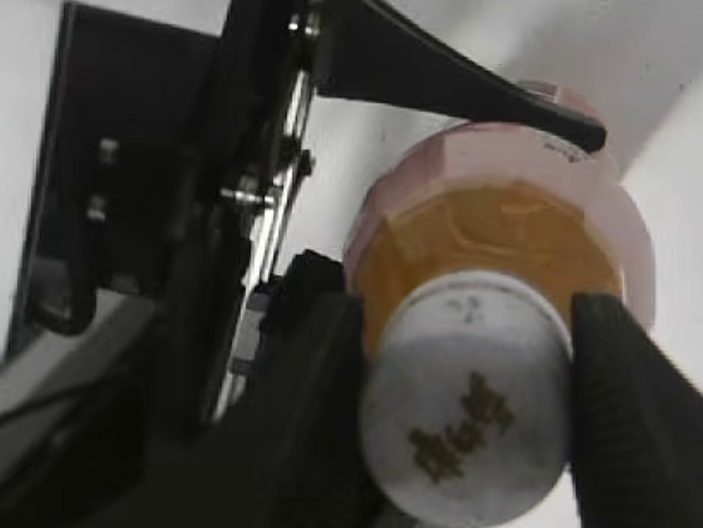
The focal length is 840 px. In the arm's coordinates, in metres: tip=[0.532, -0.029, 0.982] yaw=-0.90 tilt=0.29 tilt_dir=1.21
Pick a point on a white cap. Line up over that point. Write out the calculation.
White cap: at (464, 410)
Going straight down, the gripper lands at: (470, 358)
Gap right in the picture ≈ 0.001 m
Gap up in the picture ≈ 0.000 m
Picture right, in the arm's axes = (cos(yaw), sin(yaw)) = (cos(-0.90), sin(-0.90)) = (0.622, -0.783)
Picture up, in the arm's axes = (-sin(yaw), cos(yaw)) = (0.783, 0.622)
Move = gap right × picture right + gap up × picture up = 0.001 × (0.622, -0.783) + 0.000 × (0.783, 0.622) = (0.001, -0.001) m
Goal = tip + move = (0.532, -0.029) + (0.001, -0.001) = (0.533, -0.030) m
Distance to move = √(0.001² + (-0.001)²) = 0.001 m
Lined up to begin with (within 0.02 m)? 0.001 < 0.02, so yes
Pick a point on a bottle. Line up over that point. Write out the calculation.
Bottle: at (499, 221)
Going straight down, the gripper lands at: (470, 358)
Gap right in the picture ≈ 0.002 m
Gap up in the picture ≈ 0.015 m
Picture right, in the arm's axes = (cos(yaw), sin(yaw)) = (cos(-0.90), sin(-0.90)) = (0.622, -0.783)
Picture up, in the arm's axes = (-sin(yaw), cos(yaw)) = (0.783, 0.622)
Move = gap right × picture right + gap up × picture up = 0.002 × (0.622, -0.783) + 0.015 × (0.783, 0.622) = (0.013, 0.008) m
Goal = tip + move = (0.532, -0.029) + (0.013, 0.008) = (0.545, -0.021) m
Distance to move = √(0.013² + 0.008²) = 0.015 m
Lined up to begin with (within 0.02 m)? 0.015 < 0.02, so yes
